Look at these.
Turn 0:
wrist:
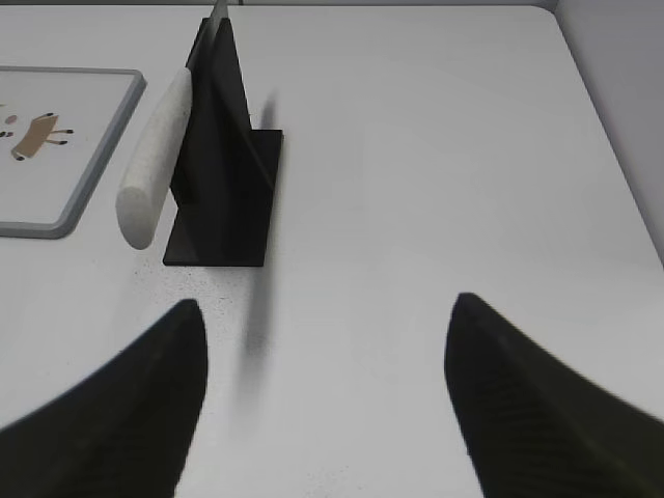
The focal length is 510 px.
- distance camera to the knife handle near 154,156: 26.8 centimeters
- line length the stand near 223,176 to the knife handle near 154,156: 11.6 centimeters
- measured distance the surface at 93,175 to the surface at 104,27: 25.7 centimeters
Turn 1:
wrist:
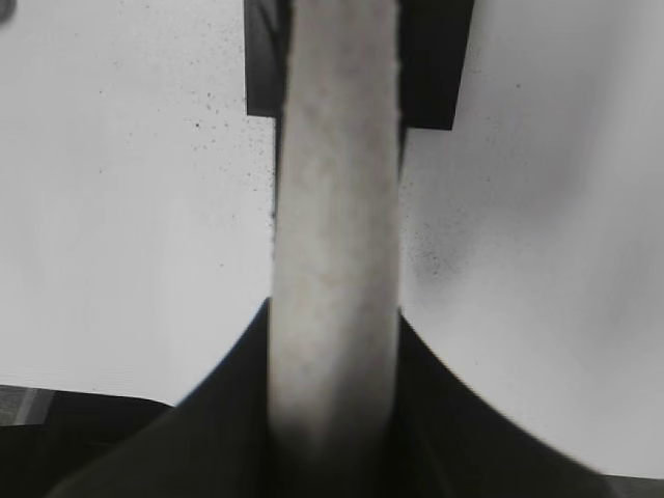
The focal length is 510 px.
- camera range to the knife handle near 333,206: 8.1 centimeters
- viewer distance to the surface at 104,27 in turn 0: 61.5 centimeters
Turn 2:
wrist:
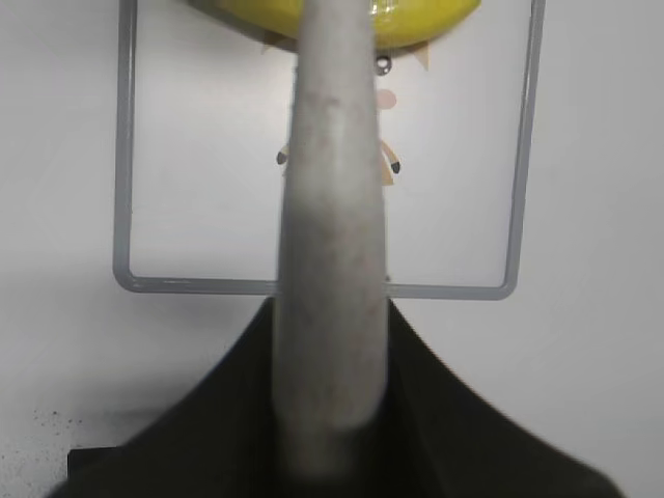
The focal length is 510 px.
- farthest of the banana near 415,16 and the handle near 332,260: the banana
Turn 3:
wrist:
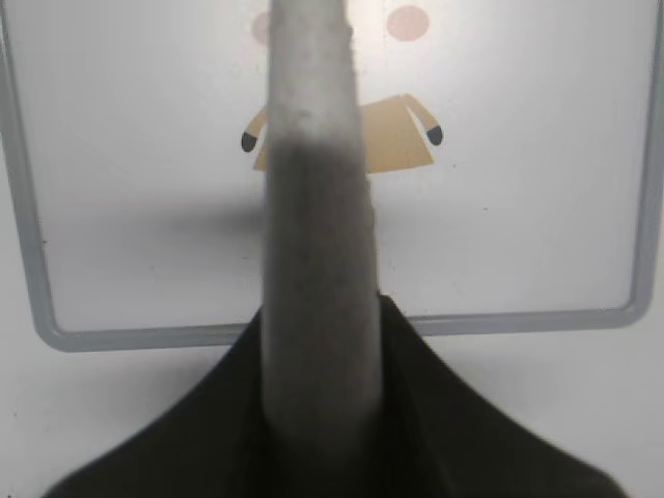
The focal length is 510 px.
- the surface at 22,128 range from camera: 17.2 centimeters
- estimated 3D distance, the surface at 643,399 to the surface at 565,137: 10.9 centimeters
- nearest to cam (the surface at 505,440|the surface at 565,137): the surface at 505,440
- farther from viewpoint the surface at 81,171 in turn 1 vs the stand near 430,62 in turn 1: the surface at 81,171 in turn 1
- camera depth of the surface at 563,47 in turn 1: 18.1 centimeters
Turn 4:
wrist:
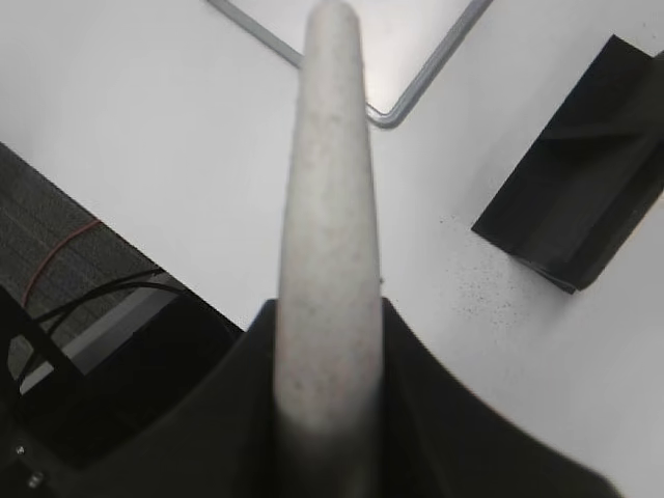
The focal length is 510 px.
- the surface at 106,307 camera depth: 120.9 centimeters
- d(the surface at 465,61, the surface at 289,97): 12.9 centimeters
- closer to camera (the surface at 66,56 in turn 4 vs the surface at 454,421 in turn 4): the surface at 454,421 in turn 4
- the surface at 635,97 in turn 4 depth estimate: 31.0 centimeters
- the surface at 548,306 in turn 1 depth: 23.4 centimeters
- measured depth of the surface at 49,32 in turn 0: 61.0 centimeters
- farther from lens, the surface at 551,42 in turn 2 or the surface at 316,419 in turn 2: the surface at 551,42 in turn 2
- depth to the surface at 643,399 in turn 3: 19.9 centimeters
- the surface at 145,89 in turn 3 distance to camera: 16.8 centimeters
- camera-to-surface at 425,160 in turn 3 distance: 17.2 centimeters
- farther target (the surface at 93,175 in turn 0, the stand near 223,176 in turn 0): the surface at 93,175 in turn 0
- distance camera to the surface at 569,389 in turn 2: 32.1 centimeters
